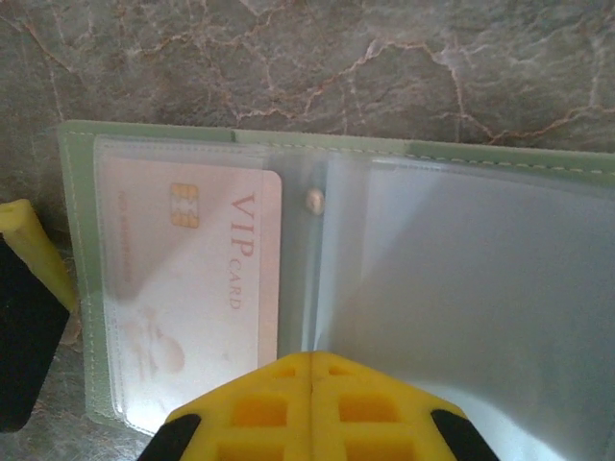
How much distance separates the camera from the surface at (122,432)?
Around 5.6 in.
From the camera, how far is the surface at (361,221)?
Around 3.5 in.
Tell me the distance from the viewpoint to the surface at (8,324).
Around 4.0 in.
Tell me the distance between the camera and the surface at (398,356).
Around 3.6 in.
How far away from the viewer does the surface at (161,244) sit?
Around 4.3 in.
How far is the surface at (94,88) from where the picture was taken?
Around 4.5 in.
